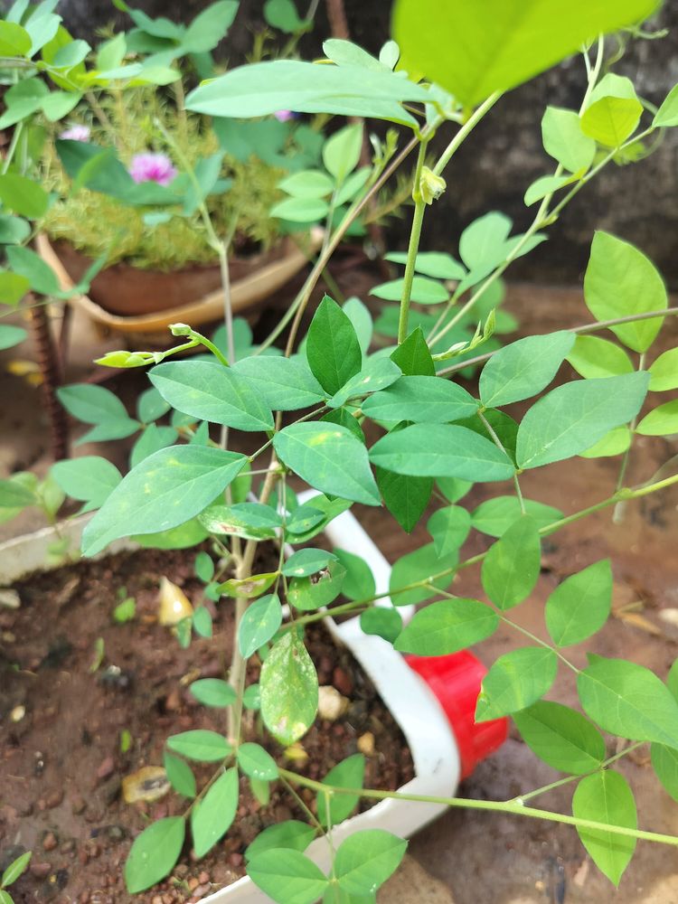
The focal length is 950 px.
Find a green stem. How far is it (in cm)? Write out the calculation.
Location: (412, 244)
Endpoints: (401, 343), (425, 139)
Size in pixels = √((425 - 401)² + (343 - 139)²) = 205 px
Real size ≈ 6.6 cm
Depth = focal length · real size / size in pixels = 950 · 6.6 / 205 = 30.6 cm
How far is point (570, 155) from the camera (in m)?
0.389
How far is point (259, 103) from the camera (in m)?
0.246
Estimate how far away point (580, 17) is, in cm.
21.0
